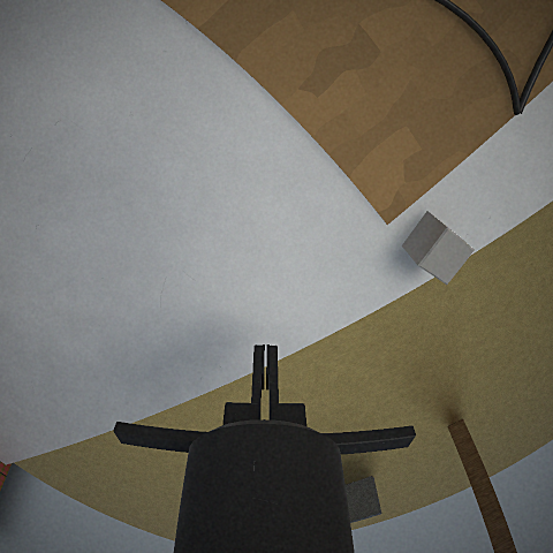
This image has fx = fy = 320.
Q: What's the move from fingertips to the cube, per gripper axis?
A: right by 9.5 cm, then up by 4.9 cm, then forward by 2.6 cm
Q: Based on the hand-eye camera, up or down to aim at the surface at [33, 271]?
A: up
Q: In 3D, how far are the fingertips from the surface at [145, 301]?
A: 9.7 cm
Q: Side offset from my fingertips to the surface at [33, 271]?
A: left by 17.5 cm
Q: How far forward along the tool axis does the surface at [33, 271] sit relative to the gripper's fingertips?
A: 4.9 cm
